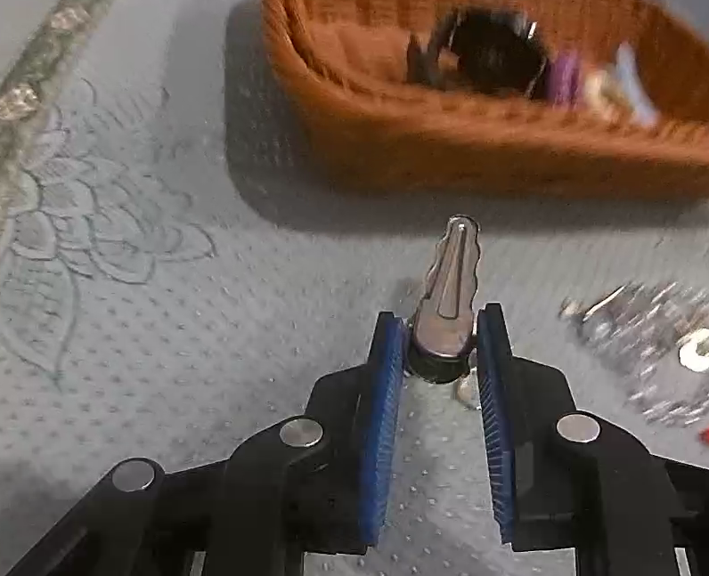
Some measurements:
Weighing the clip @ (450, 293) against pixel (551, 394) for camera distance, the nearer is pixel (551, 394).
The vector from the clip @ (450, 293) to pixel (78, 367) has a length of 11 cm.
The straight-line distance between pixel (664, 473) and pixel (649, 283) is 17 cm.
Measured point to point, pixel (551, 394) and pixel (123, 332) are 12 cm apart.
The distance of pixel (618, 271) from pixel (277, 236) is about 14 cm.
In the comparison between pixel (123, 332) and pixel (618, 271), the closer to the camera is pixel (123, 332).
